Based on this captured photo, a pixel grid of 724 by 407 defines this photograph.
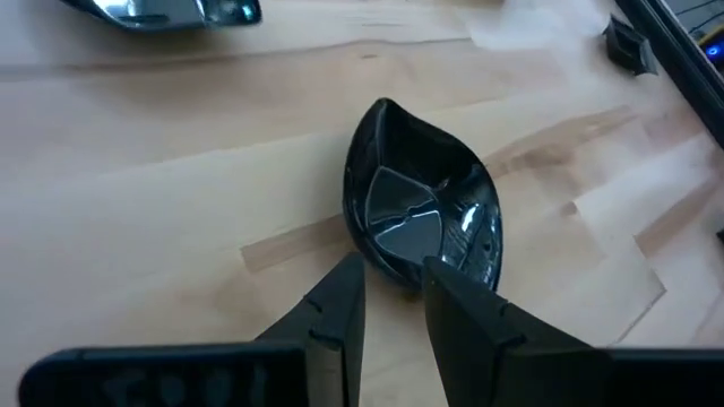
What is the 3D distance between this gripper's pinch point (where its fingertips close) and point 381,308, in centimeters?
5.9

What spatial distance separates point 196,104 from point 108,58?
3.9cm

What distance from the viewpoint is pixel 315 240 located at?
0.528 ft

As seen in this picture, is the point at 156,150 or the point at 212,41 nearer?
the point at 156,150

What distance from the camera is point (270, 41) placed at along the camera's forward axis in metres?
0.194

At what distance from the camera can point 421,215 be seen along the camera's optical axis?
0.586 ft

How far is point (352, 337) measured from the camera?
0.232ft

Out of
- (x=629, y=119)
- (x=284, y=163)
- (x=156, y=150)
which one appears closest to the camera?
(x=156, y=150)

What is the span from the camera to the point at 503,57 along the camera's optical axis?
292 millimetres

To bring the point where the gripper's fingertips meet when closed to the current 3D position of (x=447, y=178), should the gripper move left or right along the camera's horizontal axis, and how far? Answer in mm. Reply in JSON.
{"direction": "right", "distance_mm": 31}

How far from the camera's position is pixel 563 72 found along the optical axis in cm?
32.6

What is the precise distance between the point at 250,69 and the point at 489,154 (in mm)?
152

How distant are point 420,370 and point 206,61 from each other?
0.172 m

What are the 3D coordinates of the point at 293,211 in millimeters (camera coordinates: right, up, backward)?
(-32, -2, -162)

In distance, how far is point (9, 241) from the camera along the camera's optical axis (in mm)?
115

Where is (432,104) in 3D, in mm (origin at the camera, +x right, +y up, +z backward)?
(43, 65, -231)

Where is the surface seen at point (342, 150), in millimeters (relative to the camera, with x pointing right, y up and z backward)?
(-12, 28, -187)

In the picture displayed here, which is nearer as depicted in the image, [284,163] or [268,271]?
[268,271]

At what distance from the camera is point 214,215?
0.146 m

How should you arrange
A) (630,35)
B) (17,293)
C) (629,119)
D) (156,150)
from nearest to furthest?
1. (17,293)
2. (156,150)
3. (629,119)
4. (630,35)

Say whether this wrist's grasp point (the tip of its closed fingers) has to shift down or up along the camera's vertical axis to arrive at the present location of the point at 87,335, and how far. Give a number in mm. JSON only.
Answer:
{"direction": "down", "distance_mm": 22}

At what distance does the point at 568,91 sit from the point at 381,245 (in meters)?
0.257

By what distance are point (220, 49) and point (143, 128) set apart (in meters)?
0.058

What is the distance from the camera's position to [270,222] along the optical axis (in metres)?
0.156

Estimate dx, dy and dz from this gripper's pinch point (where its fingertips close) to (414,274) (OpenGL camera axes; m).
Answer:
(0.011, -0.010, -0.047)

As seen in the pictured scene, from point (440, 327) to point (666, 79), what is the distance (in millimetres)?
516

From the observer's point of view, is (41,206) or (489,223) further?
(489,223)
